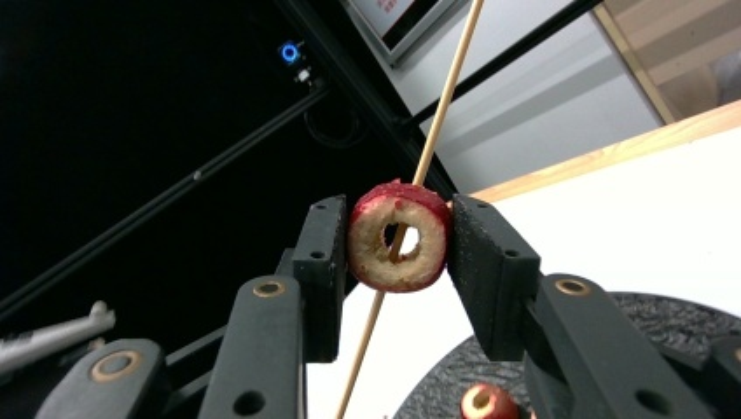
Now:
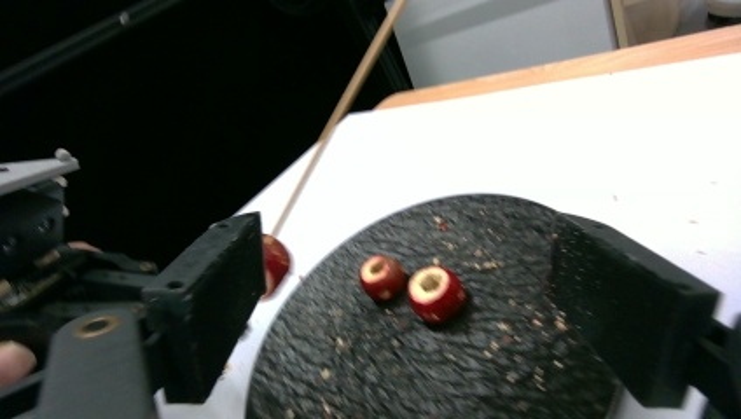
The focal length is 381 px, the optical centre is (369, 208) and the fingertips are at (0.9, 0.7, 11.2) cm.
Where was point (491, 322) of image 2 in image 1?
out of view
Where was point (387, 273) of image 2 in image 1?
[494, 406]
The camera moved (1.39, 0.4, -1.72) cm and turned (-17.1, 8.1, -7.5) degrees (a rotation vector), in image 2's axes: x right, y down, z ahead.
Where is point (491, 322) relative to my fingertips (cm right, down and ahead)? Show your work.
Same point in image 1: out of view, so can't triangulate
Depth ≈ 19.3 cm
Right of the camera = (x - centre x) × depth / focal length = (491 - 369) × 19.3 / 381 = 6.2 cm
Down from the camera = (y - centre y) × depth / focal length = (322 - 208) × 19.3 / 381 = 5.8 cm
Offset = (right, down, depth) - fingertips = (6.2, 5.8, 19.3) - (0.9, 0.7, 11.2) = (5.3, 5.1, 8.1) cm
Would the fingertips close on that exact spot? no
